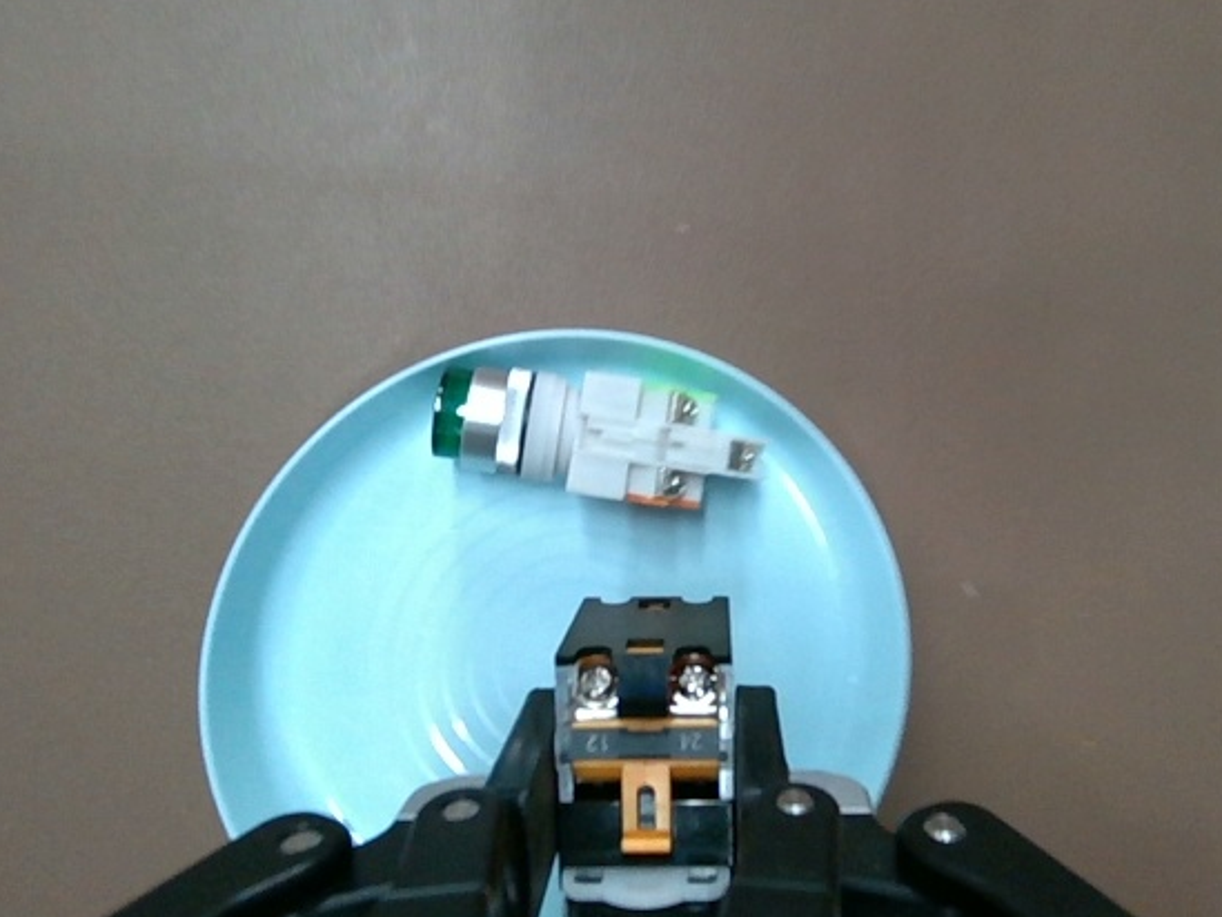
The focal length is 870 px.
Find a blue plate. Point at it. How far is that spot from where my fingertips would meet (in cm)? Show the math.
Where the fingertips would meet: pixel (652, 738), depth ≈ 16.4 cm
Blue plate: pixel (399, 593), depth ≈ 23.3 cm
Forward = object depth - fingertip depth = 23.3 - 16.4 = 6.9 cm
Right of the fingertips ≈ -7.3 cm
Down from the fingertips ≈ -1.3 cm
Total distance = sqrt(forward^2 + right^2 + down^2) = sqrt(6.9^2 + (-7.3)^2 + (-1.3)^2) = 10.1 cm
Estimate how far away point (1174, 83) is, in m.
0.275
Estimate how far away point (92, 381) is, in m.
0.221
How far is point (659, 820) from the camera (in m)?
0.135
